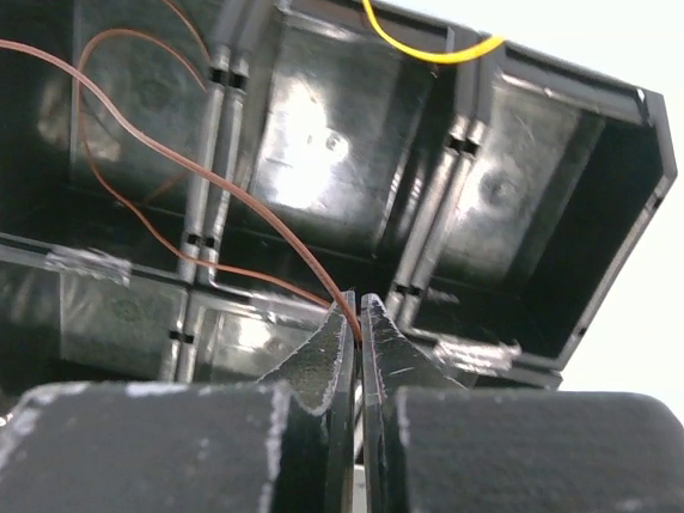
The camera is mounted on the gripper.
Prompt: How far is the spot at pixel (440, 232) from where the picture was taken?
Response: 26.0 cm

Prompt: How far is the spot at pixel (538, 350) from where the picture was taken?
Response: 30.1 cm

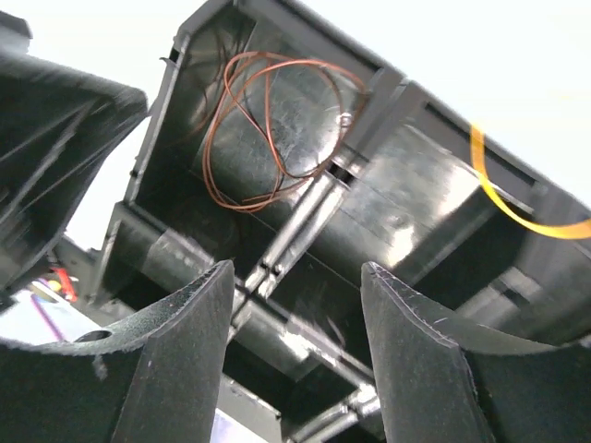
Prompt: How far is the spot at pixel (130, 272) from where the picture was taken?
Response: 38.2 cm

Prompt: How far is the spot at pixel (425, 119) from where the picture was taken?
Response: 21.8 cm

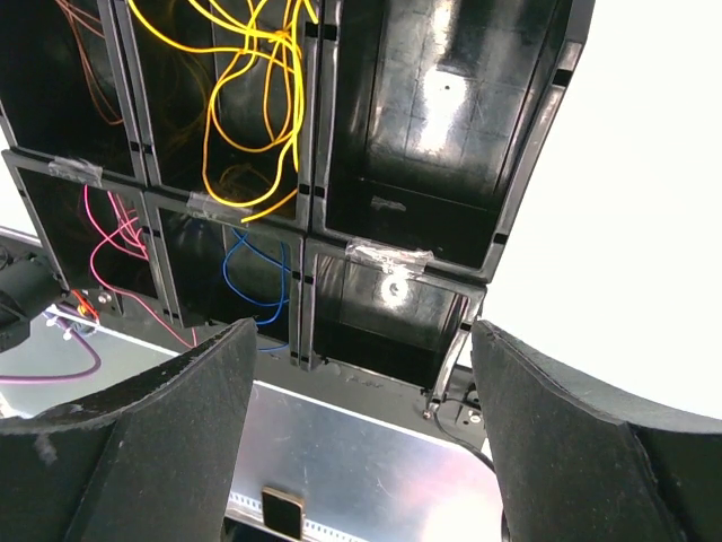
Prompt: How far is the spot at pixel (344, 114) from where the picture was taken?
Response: 25.7 cm

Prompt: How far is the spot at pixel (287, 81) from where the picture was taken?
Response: 31.1 cm

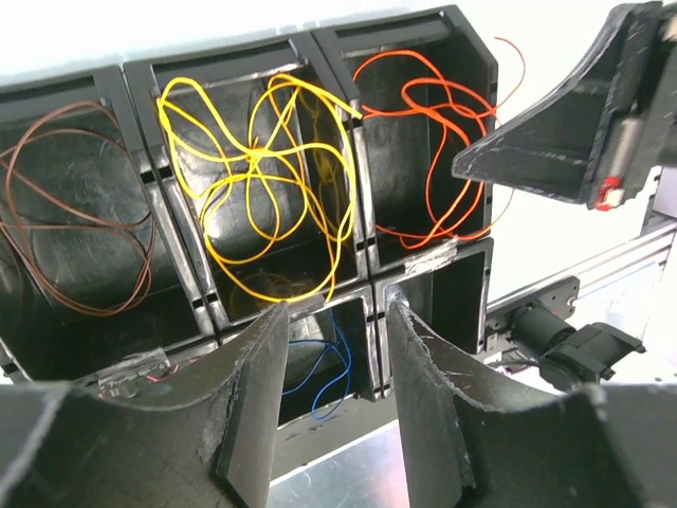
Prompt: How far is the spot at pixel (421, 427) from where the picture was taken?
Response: 9.2 cm

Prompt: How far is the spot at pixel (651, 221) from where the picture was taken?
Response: 63.5 cm

